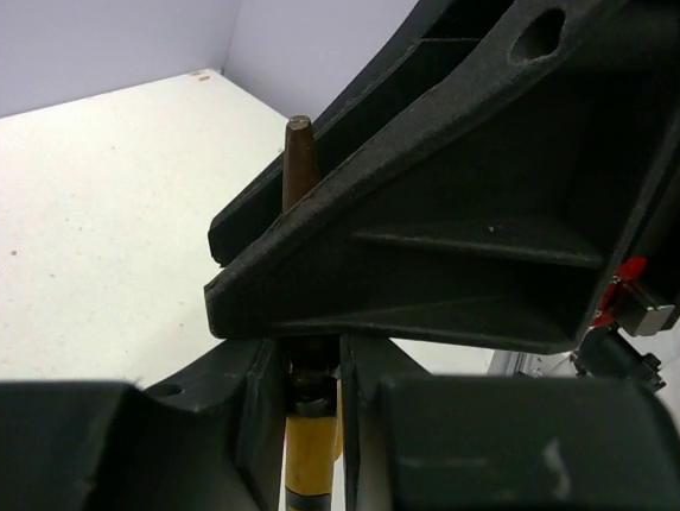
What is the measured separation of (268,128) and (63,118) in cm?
31.9

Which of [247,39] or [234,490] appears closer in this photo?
[234,490]

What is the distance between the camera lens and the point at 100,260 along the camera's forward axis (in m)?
0.494

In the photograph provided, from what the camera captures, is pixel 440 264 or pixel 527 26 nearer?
pixel 527 26

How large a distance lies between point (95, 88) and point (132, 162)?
0.170m

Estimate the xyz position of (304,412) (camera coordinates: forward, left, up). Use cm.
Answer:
(11.8, 0.9, -4.0)

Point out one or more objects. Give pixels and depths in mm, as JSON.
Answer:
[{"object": "yellow handle", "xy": [309, 460], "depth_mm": 126}]

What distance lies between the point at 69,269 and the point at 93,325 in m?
0.076

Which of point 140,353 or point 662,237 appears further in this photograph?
point 140,353

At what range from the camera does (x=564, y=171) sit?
87 mm

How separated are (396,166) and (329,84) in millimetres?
822

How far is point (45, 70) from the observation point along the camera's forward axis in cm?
60.6

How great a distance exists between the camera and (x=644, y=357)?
455mm

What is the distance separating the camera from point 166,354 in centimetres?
44.8

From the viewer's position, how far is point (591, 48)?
0.066m

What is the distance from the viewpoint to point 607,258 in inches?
3.45

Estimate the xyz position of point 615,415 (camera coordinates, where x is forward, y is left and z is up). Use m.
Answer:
(0.033, -0.019, -0.011)

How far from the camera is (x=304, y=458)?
125mm
